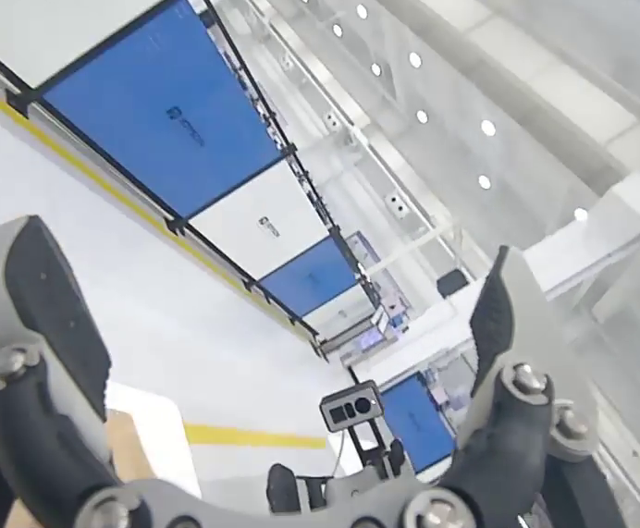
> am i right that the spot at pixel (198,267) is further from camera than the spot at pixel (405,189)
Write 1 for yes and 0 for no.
0
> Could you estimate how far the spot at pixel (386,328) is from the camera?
6.15 meters
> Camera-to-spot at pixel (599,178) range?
5.39 meters
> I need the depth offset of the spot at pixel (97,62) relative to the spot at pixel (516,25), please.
-3.19 meters
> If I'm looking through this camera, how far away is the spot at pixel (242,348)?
3.32 meters
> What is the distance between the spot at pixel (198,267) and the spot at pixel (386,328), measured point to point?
3.46 meters
